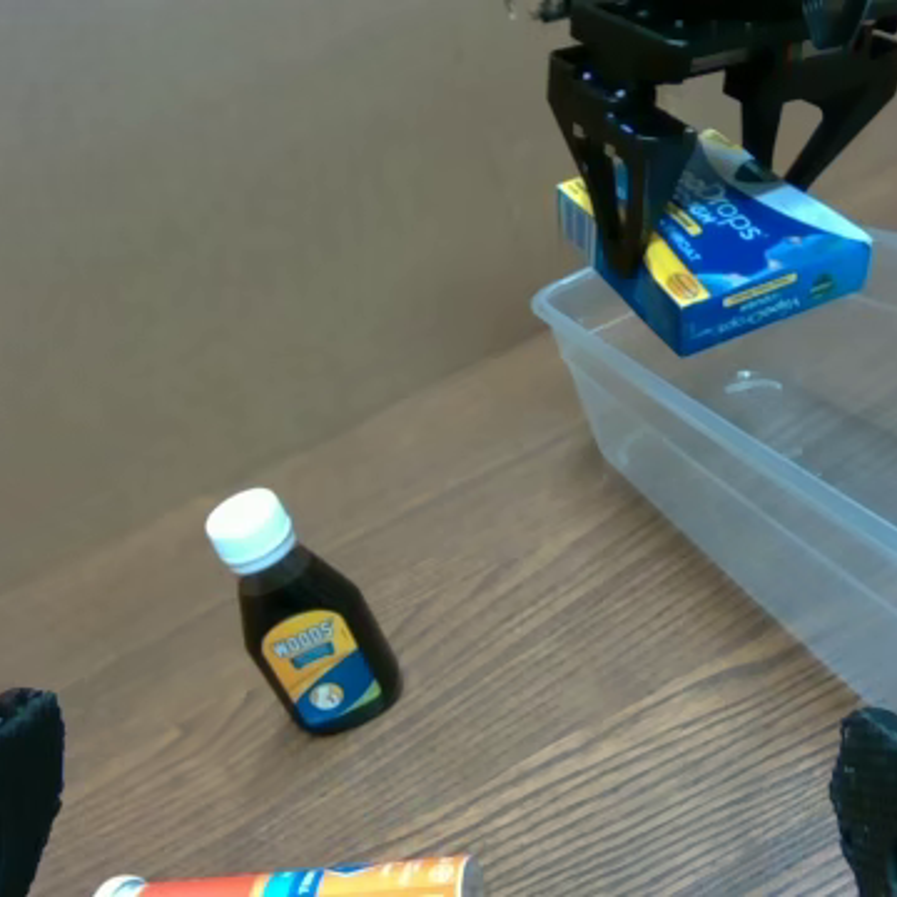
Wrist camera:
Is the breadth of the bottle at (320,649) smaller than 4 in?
Yep
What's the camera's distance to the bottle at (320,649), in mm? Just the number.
326
